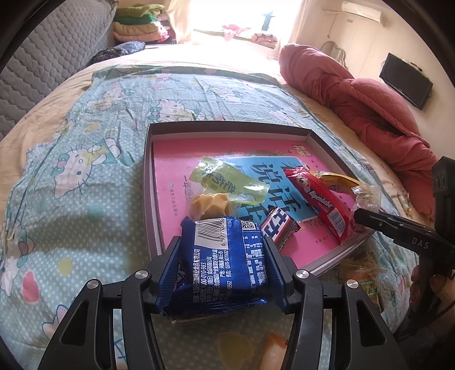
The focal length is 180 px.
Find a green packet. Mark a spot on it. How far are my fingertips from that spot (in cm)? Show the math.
Where the fingertips would meet: pixel (223, 241), depth ~ 13.1 cm
Green packet: pixel (215, 175), depth ~ 16.4 cm
Ahead = object depth - fingertip depth = 16.4 - 13.1 = 3.3 cm
Right of the fingertips ~ -0.8 cm
Down from the fingertips ~ -5.3 cm
Total distance = sqrt(ahead**2 + right**2 + down**2) = sqrt(3.3**2 + (-0.8)**2 + (-5.3)**2) = 6.3 cm
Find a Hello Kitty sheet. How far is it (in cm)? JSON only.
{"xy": [98, 211], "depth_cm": 13.8}
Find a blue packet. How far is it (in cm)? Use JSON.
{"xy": [221, 275], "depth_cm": 8.9}
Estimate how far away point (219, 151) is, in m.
0.237
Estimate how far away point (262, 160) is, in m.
0.246
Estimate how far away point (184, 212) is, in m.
0.164
